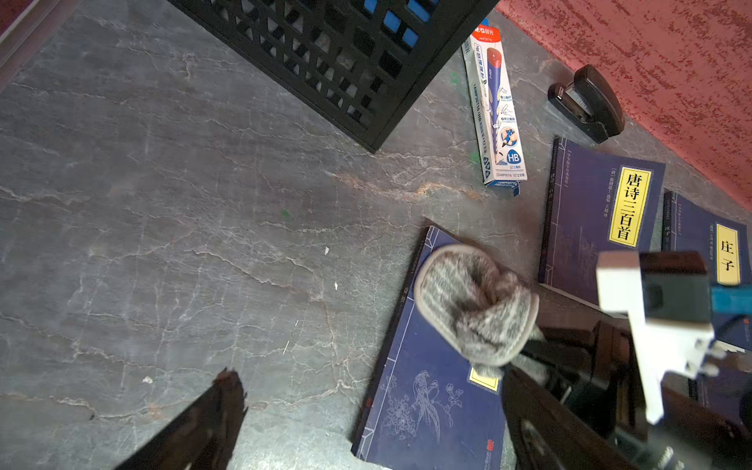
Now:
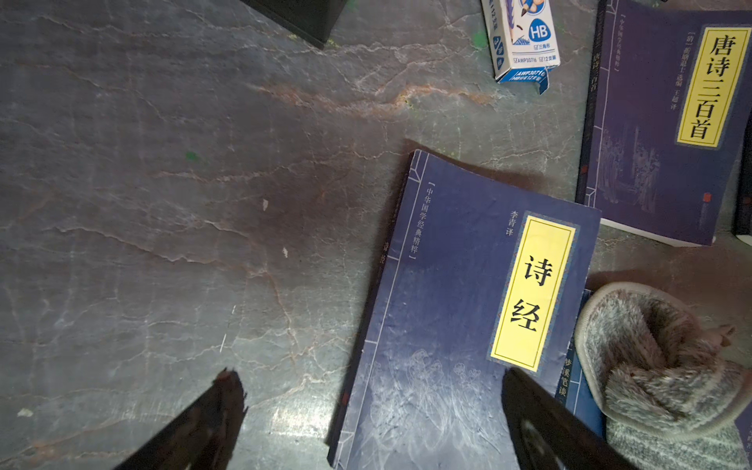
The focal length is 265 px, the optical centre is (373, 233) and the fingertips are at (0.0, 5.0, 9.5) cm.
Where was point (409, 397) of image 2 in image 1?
[414, 407]
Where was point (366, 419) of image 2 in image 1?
[383, 420]
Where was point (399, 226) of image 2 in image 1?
[416, 276]
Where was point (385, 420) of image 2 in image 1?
[396, 424]
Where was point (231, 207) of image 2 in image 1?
[304, 250]
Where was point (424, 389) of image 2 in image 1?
[425, 402]
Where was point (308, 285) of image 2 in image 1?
[349, 312]
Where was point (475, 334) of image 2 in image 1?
[461, 362]
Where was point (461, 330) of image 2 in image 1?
[452, 358]
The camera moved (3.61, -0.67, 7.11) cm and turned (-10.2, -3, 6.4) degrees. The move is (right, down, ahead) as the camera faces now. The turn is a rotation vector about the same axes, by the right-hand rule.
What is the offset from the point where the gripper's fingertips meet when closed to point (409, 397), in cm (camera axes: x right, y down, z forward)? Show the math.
In image 1: (414, 407)
Lens distortion: small
Corrected for the turn = (414, 407) rotated by (10.2, 3, -6.4) degrees = (439, 342)
Disparity in y = 342 - 397 = -55 px
Pixels from centre = 342 - 233 = 109 px
Depth = (focal length * move down - pixels from centre * move ahead) / disparity = (265 * (-0.67) - 109 * 7.11) / (-55) = (-177.55 - 774.99) / (-55) = -952.54 / (-55) = 17.3 cm
Right of the camera ~ 2.4 cm
Down from the camera ~ 10.1 cm
From the fingertips = (right, down, depth) - fingertips = (2.4, 10.1, 17.3) - (0.0, 5.0, 9.5) = (2.4, 5.1, 7.8) cm
Between the fingers? no
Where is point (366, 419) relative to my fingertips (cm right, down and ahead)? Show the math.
In image 1: (383, 420)
Lens distortion: small
Corrected for the turn = (383, 420) rotated by (10.2, 3, -6.4) degrees = (412, 355)
Disparity in y = 355 - 419 = -64 px
Pixels from centre = 355 - 233 = 122 px
Depth = (focal length * move down - pixels from centre * move ahead) / disparity = (265 * (-0.67) - 122 * 7.11) / (-64) = (-177.55 - 867.42) / (-64) = -1044.97 / (-64) = 16.3 cm
Right of the camera ~ -0.4 cm
Down from the camera ~ 10.8 cm
From the fingertips = (right, down, depth) - fingertips = (-0.4, 10.8, 16.3) - (0.0, 5.0, 9.5) = (-0.4, 5.8, 6.8) cm
Between the fingers? no
